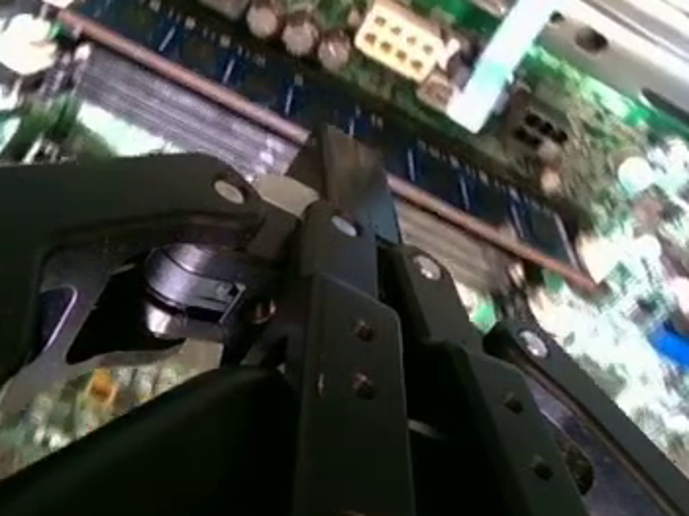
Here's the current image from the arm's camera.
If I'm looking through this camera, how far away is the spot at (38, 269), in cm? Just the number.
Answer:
7.8
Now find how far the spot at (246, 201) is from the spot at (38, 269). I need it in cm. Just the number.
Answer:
4.1
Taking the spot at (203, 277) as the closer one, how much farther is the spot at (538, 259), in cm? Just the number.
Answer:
7.9
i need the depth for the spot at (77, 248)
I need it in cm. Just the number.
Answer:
8.6
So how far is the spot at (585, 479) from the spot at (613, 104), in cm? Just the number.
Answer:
11.6
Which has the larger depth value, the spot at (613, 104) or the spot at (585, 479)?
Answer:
spot at (613, 104)
